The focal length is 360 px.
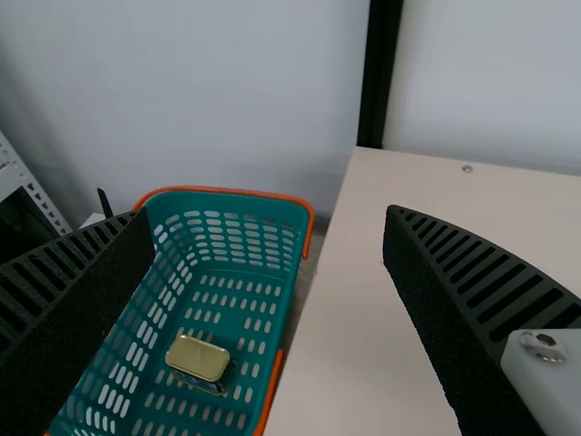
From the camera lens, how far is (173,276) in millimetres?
611

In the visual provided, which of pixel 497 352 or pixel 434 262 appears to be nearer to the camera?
pixel 497 352

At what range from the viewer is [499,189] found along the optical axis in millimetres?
479

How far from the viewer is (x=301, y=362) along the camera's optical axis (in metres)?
0.334

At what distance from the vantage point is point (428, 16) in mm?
453

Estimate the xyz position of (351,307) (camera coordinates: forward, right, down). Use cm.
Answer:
(37.1, 6.4, 9.9)

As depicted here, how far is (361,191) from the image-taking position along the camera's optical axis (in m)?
0.488

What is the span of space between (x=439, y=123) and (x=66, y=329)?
0.566 meters

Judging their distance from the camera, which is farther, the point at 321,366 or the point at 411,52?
the point at 411,52

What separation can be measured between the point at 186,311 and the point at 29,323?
578 millimetres

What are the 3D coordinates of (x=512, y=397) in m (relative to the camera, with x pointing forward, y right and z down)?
(0.062, 0.039, 0.033)

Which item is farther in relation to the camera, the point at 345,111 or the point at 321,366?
the point at 345,111

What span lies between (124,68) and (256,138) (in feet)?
0.869

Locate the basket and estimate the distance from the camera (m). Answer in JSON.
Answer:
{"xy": [196, 272], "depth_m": 0.663}

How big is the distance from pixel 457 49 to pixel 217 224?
17.56 inches

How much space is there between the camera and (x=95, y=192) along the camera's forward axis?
91.4 centimetres

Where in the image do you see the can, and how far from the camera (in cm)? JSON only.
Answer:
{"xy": [198, 357], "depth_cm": 50.2}

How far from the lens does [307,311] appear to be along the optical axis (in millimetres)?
369

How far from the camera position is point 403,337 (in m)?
0.346
